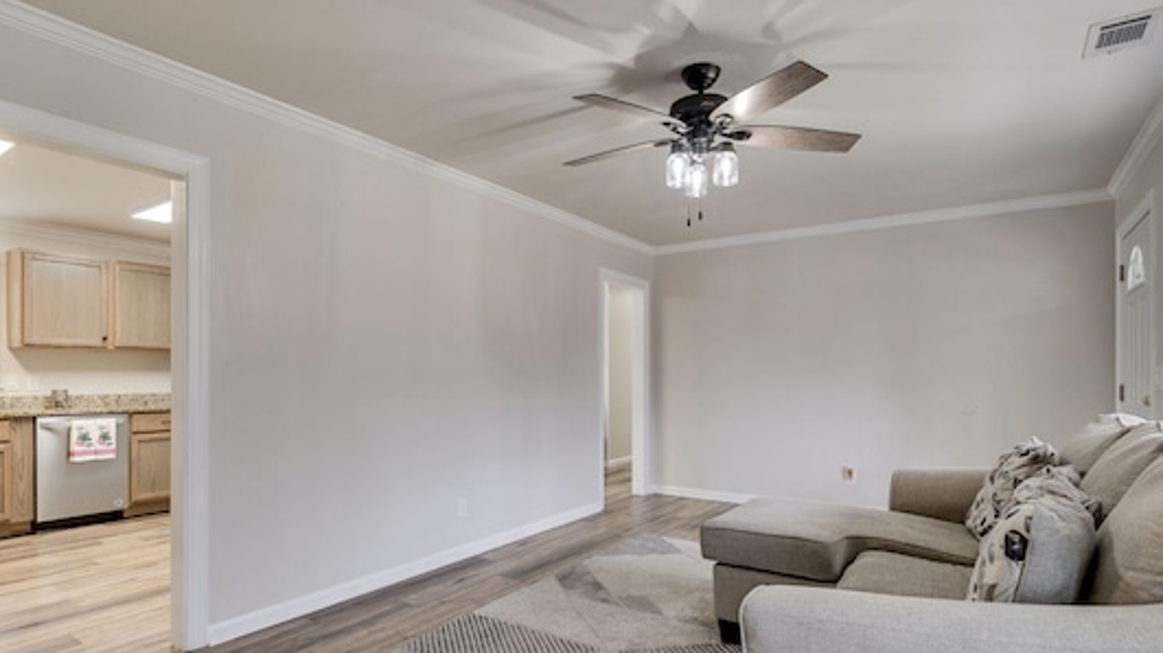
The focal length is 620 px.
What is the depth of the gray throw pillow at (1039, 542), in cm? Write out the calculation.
Edge pixels: (977, 551), (1094, 550)
True size ≈ 25.2 cm
Size in the image = sqrt((1094 - 977)^2 + (551 - 550)^2) = 117 px
Distance from the camera = focal length * true size / size in the image = 620 * 25.2 / 117 = 133.5 cm
